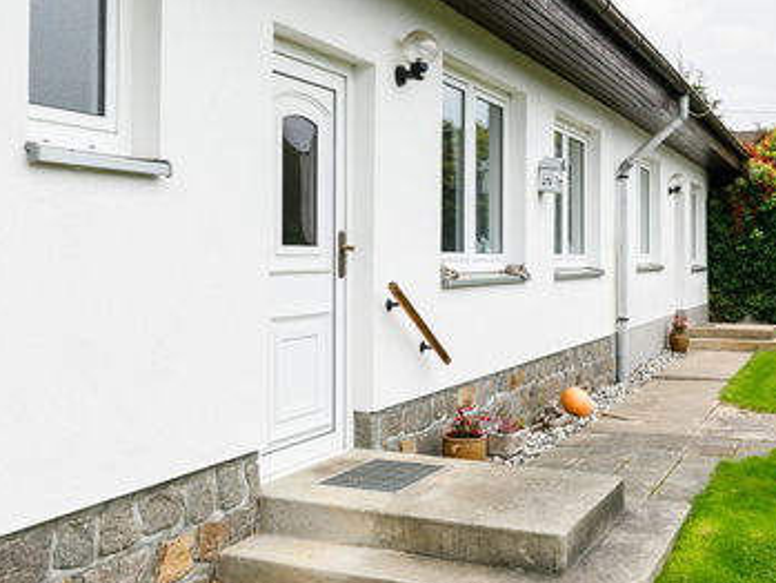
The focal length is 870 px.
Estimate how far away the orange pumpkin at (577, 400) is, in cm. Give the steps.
Edge pixels: (559, 403), (595, 403)
Real size ≈ 31.7 cm
Size in the image = 595 - 559 = 36 px
Distance = focal length · real size / size in the image = 870 · 31.7 / 36 = 766.1 cm
